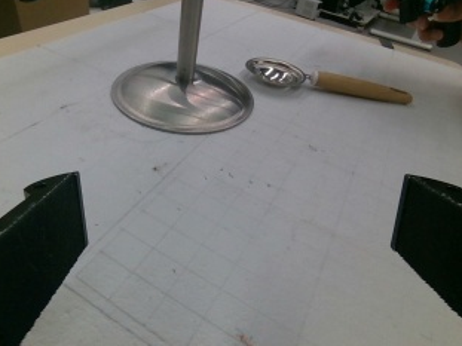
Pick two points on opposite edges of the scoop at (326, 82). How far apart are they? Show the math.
Actual span ≈ 20.7 cm
Edge pixels: (246, 66), (412, 100)
Apparent span = √((412 - 246)² + (100 - 66)²) = 169 px
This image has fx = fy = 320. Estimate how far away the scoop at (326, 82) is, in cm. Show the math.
Depth = focal length · actual span / apparent span = 320 · 20.7 / 169 = 39.2 cm
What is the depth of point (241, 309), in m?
0.17
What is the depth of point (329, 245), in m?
0.22
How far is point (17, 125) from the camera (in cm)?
26.9
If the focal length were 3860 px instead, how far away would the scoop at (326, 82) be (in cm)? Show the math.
Depth = focal length · actual span / apparent span = 3860 · 20.7 / 169 = 472.8 cm
